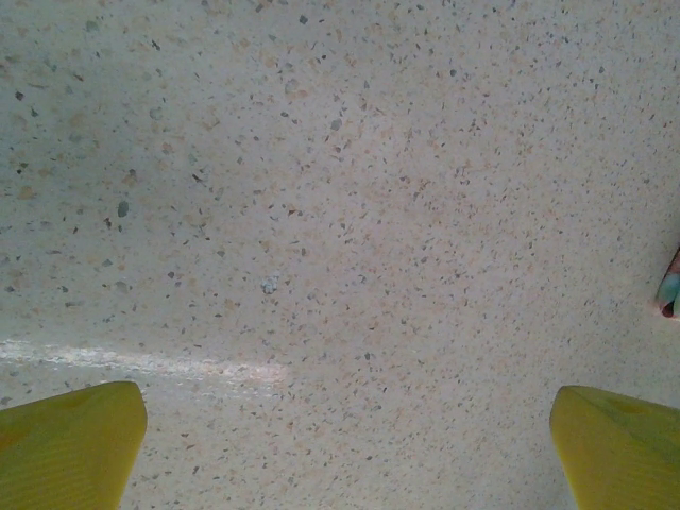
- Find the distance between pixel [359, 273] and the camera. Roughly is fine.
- 8 in.
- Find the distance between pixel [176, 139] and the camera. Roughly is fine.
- 6 in.
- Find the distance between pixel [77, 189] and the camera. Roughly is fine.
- 5 in.
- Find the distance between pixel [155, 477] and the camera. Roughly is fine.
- 7 in.
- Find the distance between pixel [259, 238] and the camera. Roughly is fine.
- 7 in.
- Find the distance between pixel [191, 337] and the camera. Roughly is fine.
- 7 in.
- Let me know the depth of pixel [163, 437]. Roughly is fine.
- 7 in.
